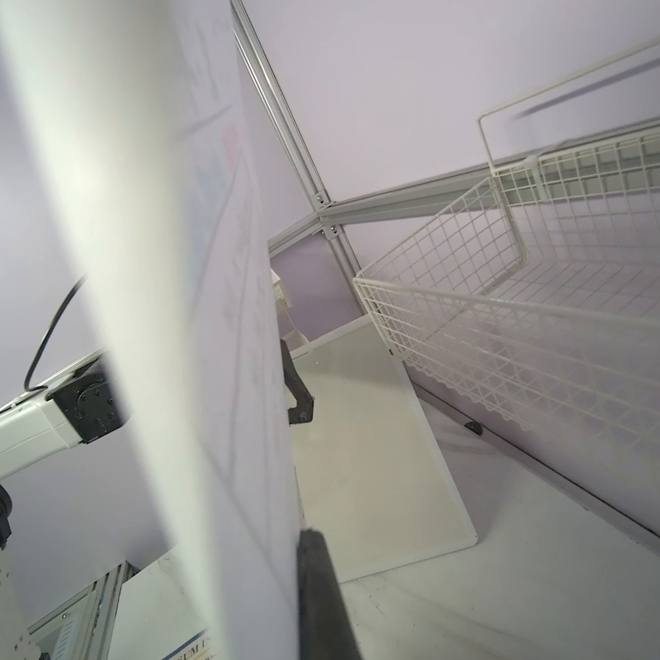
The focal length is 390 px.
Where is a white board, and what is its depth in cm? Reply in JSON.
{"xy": [382, 504], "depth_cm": 51.1}
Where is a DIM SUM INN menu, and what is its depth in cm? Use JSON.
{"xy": [184, 659], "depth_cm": 56.8}
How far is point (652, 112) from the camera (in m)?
0.226
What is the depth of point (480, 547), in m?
0.487
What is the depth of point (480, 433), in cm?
64.8
